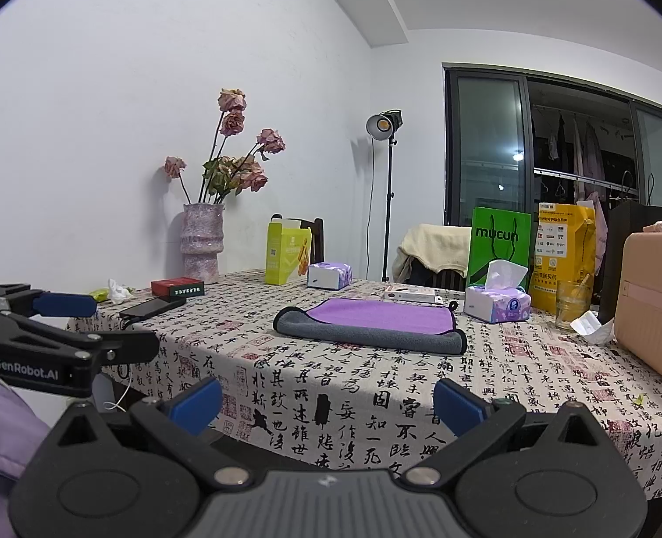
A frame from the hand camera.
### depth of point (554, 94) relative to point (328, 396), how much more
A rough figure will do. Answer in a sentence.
The depth gap between point (328, 396) and the farther point (554, 94) is 1.8 meters.

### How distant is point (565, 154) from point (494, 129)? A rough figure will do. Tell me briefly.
The estimated distance from point (565, 154) to point (494, 129) is 1.4 meters.

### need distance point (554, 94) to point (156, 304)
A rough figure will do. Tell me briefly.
The distance separating point (554, 94) and point (156, 304) is roughly 3.3 meters.

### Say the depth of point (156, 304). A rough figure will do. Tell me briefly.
The image puts point (156, 304) at a depth of 0.6 meters.

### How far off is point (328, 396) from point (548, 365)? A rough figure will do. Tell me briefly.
The distance from point (548, 365) to point (328, 396) is 0.3 meters.

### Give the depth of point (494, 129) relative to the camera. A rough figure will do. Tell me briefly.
Point (494, 129) lies at roughly 2.1 meters from the camera.

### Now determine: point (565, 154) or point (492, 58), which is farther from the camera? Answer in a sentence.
Ranking point (565, 154) and point (492, 58) by depth, the farther comes out as point (565, 154).

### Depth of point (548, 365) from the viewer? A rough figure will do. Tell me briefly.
The distance between the lens and point (548, 365) is 0.4 meters.

